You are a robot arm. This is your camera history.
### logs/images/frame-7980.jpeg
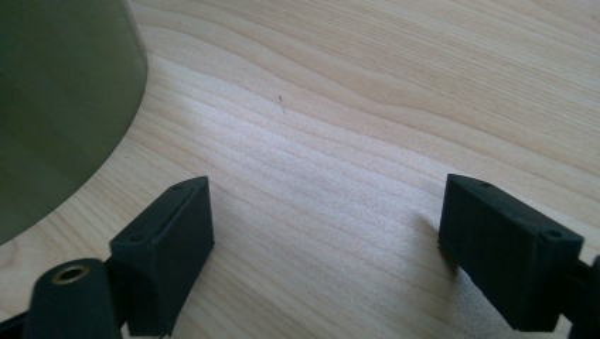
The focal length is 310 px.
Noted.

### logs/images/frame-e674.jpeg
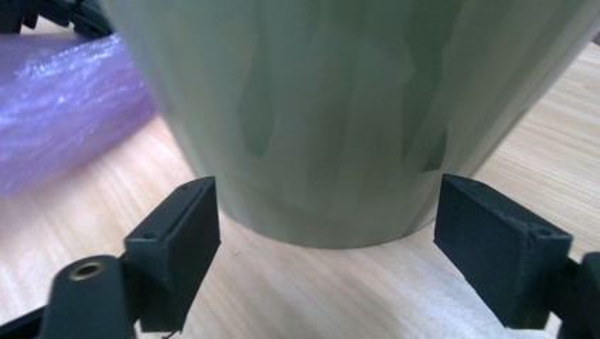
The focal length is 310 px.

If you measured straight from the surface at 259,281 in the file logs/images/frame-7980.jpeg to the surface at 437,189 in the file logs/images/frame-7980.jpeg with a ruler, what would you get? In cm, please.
7.0

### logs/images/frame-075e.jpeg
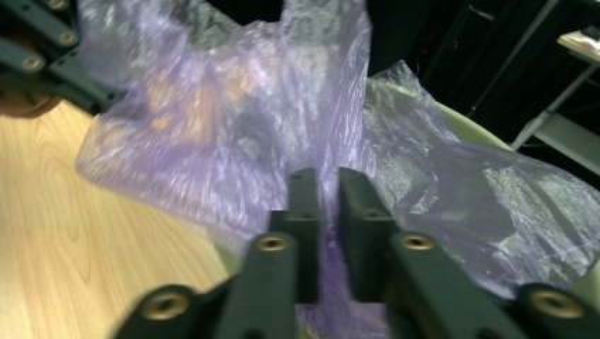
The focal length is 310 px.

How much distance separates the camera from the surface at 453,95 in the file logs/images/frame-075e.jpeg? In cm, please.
205.0

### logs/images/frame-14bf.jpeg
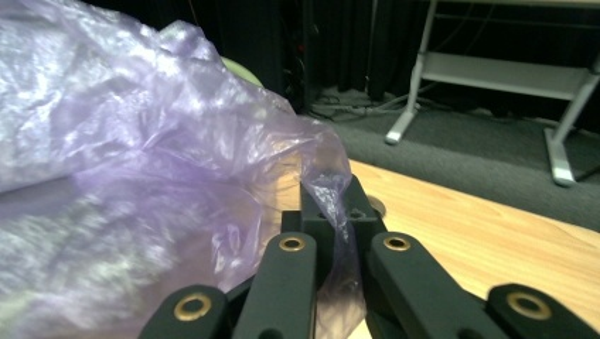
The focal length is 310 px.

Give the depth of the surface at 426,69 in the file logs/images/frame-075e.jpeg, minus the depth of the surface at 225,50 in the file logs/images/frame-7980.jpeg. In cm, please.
137.7

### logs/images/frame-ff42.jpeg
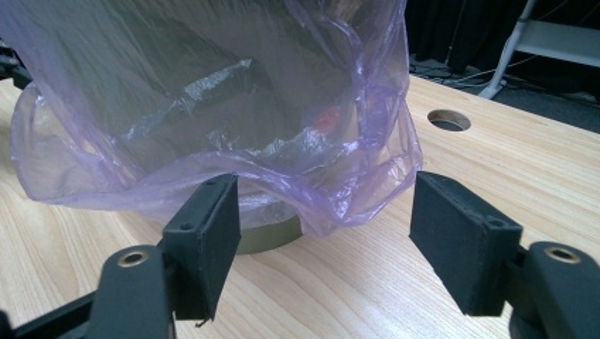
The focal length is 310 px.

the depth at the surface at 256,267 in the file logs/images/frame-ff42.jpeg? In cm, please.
22.7

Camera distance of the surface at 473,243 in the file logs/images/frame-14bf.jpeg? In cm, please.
31.9

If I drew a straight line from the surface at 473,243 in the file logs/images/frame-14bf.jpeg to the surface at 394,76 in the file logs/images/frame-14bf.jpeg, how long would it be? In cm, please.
186.8

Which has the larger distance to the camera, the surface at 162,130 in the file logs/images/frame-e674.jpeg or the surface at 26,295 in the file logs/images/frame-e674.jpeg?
surface at 162,130 in the file logs/images/frame-e674.jpeg

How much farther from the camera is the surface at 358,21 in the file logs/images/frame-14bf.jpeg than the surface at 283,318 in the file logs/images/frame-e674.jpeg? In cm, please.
180.8

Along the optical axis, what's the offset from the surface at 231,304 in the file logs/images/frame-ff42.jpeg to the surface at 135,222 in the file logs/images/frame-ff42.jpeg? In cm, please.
5.3

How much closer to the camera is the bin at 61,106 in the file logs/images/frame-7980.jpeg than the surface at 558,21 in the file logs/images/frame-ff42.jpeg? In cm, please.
142.0

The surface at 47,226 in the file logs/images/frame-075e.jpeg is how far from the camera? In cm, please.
30.4

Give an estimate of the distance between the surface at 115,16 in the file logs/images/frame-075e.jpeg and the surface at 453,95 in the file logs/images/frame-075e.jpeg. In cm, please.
224.9

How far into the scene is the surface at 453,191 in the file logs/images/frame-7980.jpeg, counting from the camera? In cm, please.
8.2

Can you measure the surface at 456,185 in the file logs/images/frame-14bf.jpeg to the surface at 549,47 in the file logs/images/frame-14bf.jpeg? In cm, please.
86.0

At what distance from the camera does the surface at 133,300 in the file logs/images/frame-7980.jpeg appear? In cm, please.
6.0

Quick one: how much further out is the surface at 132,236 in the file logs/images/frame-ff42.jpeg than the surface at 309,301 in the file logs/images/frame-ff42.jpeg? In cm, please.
4.2

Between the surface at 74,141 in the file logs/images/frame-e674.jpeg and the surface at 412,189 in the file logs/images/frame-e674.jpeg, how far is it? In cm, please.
18.9

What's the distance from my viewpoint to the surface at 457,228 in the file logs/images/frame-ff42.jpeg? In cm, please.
7.7

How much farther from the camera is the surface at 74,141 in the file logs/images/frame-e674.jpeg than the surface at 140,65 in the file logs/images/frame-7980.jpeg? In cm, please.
4.9

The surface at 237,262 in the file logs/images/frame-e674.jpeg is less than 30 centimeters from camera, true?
yes

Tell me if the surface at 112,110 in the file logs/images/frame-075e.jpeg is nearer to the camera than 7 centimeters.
no

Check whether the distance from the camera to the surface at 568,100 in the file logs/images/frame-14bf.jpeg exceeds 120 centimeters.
yes

